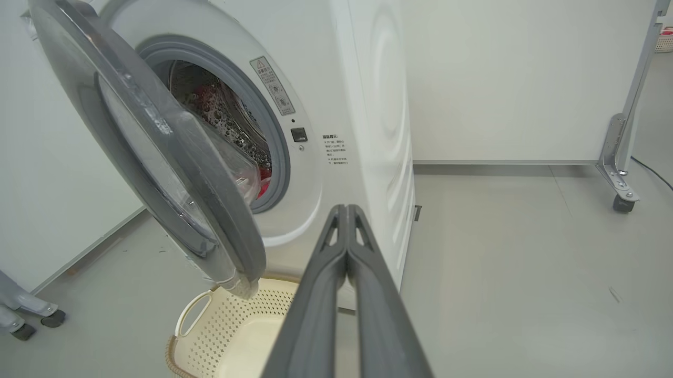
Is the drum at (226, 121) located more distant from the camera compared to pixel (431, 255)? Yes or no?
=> no
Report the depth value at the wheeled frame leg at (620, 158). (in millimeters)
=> 717 millimeters
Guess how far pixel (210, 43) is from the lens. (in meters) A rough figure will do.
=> 0.33 meters
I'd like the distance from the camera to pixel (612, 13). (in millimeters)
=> 559 millimeters
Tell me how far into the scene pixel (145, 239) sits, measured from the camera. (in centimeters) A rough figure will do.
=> 113 centimeters
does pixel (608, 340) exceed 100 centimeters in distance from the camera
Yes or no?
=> no
